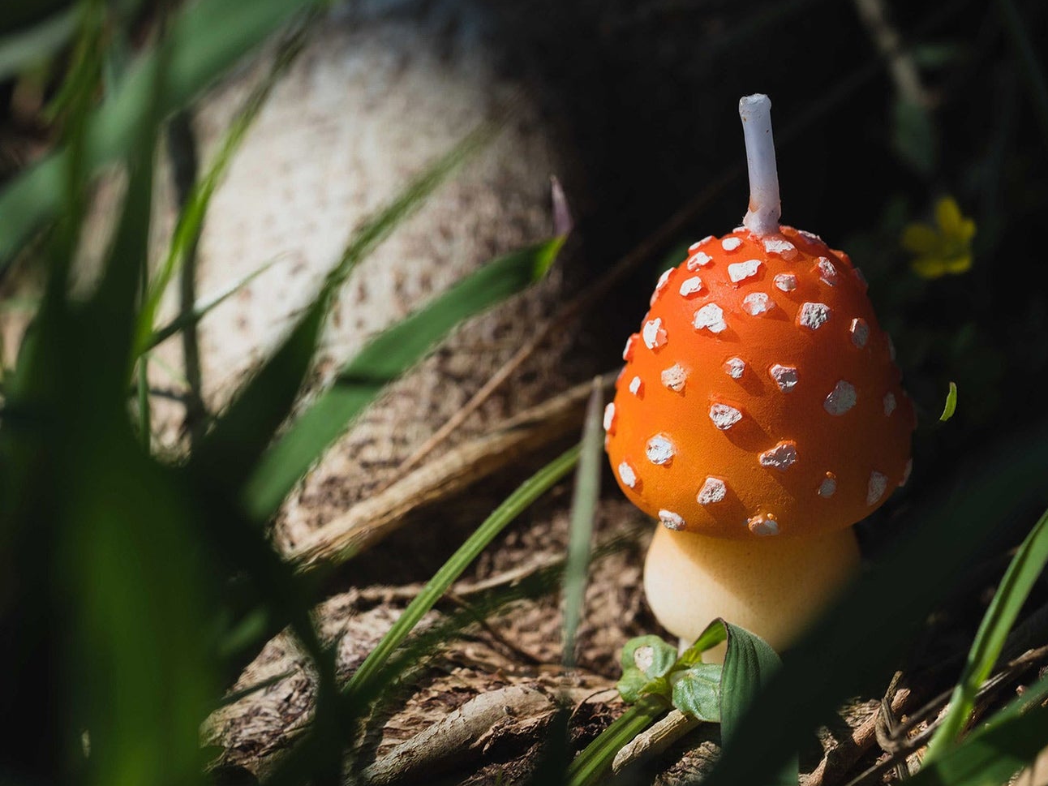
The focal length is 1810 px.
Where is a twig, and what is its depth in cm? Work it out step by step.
Location: (442, 478)
Opposite edges: (294, 560), (611, 380)
Size in pixels = √((611 − 294)² + (560 − 380)²) = 365 px
Physical size ≈ 5.5 cm
Depth = focal length × physical size / size in pixels = 1810 × 5.5 / 365 = 27.3 cm
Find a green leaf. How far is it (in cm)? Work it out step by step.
Location: (384, 371)
Opposite edges: (244, 497), (558, 239)
Size in pixels = √((558 − 244)² + (497 − 239)²) = 406 px
Physical size ≈ 4.9 cm
Depth = focal length × physical size / size in pixels = 1810 × 4.9 / 406 = 21.8 cm
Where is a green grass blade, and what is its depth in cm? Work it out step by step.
Location: (300, 342)
Opposite edges: (208, 473), (490, 124)
Size in pixels = √((490 − 208)² + (473 − 124)²) = 449 px
Physical size ≈ 5.0 cm
Depth = focal length × physical size / size in pixels = 1810 × 5.0 / 449 = 20.2 cm
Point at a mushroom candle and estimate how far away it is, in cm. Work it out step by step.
Location: (758, 422)
Opposite edges: (745, 624), (768, 99)
Size in pixels = √((768 − 745)² + (624 − 99)²) = 526 px
Physical size ≈ 6.8 cm
Depth = focal length × physical size / size in pixels = 1810 × 6.8 / 526 = 23.4 cm
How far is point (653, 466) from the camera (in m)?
0.234
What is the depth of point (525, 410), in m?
0.290
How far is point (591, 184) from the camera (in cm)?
31.6
